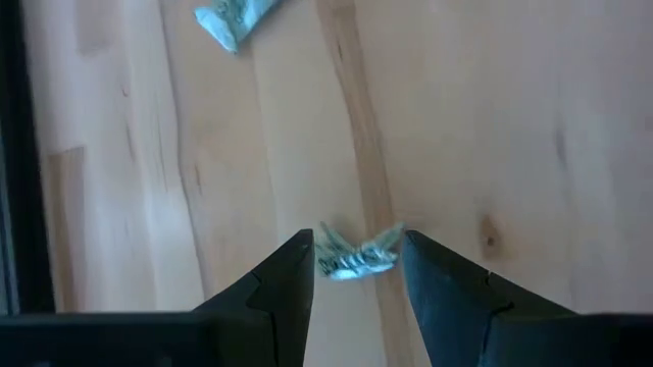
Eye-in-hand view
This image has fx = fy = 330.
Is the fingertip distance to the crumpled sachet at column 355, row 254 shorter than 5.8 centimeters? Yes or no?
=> yes
